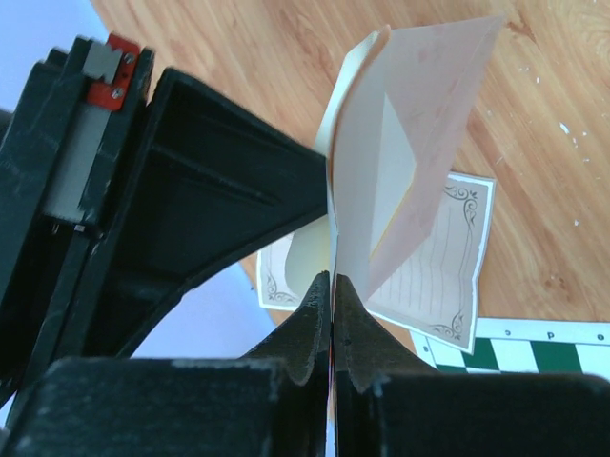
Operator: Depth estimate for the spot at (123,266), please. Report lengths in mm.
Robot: 120
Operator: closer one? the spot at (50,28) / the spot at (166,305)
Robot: spot at (166,305)
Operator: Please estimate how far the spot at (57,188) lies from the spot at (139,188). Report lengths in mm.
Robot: 25
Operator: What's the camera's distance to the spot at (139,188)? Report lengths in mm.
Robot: 124
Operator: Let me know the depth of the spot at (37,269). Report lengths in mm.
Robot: 107
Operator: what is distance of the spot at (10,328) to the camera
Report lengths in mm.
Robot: 101
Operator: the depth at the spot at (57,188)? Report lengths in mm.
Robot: 102
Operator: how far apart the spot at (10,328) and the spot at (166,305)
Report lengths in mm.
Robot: 35
